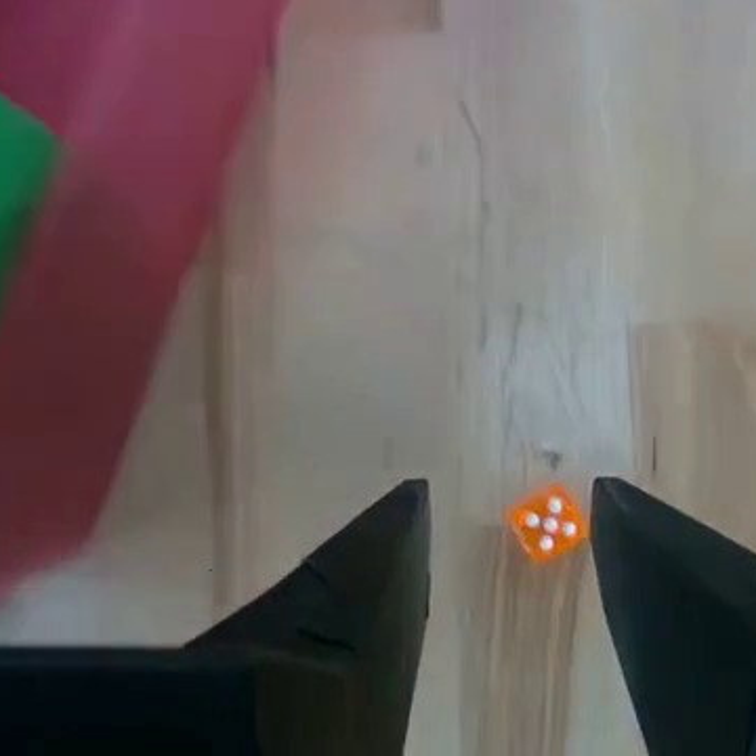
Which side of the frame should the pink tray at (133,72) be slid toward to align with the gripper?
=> Right.
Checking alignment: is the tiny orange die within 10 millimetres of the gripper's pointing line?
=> No.
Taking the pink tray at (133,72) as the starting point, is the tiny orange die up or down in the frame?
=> Down.
